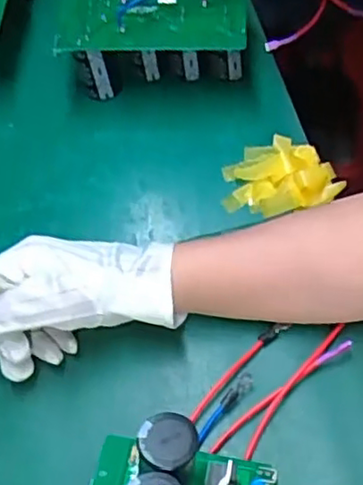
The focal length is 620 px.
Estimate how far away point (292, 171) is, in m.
0.504
